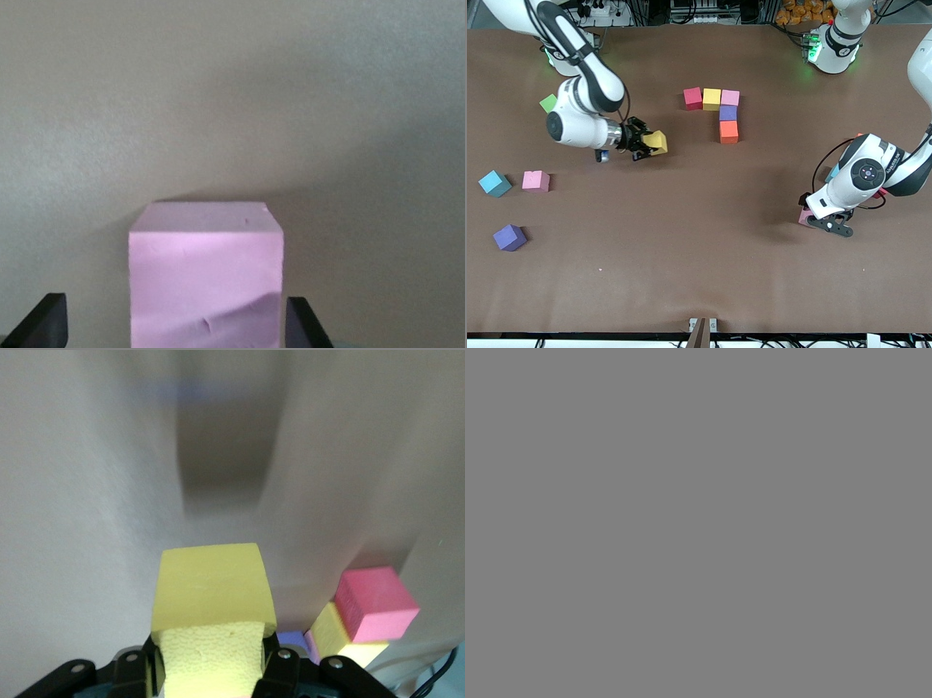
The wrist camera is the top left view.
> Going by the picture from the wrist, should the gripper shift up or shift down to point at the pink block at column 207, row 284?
Pointing the TCP at the pink block at column 207, row 284 means moving it in the image up.
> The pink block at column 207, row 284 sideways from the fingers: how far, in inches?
The lateral move that lines the hand up with the pink block at column 207, row 284 is 0.5 inches to the right.
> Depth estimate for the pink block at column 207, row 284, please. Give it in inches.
The pink block at column 207, row 284 lies at roughly 6.1 inches from the camera.
